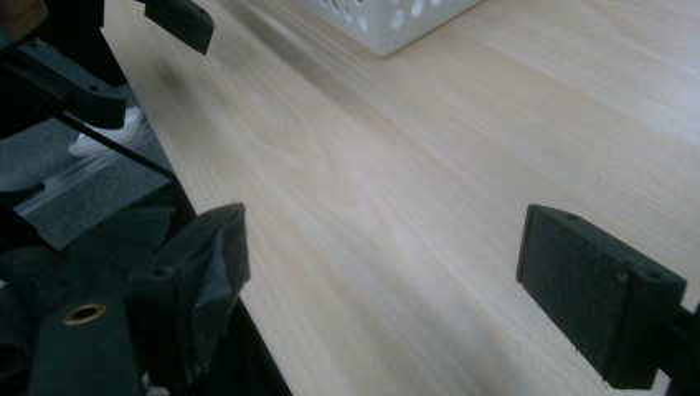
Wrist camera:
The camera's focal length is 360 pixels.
**Question:** In three-dimensional space, how far apart are the spot at x=66, y=200 and the spot at x=614, y=38? Round it. Don't use digits.
**Answer:** One hundred forty-six centimetres.

**Question:** Which is the more distant of the spot at x=611, y=304 and the spot at x=334, y=88?
**Answer:** The spot at x=334, y=88.

**Question:** Would you say the spot at x=614, y=38 or the spot at x=547, y=198 is farther from the camera?
**Answer:** The spot at x=614, y=38.

**Question:** how far away is the spot at x=306, y=347 from the camera in this shot
Round it. Don't use digits.
**Answer:** Thirteen centimetres.

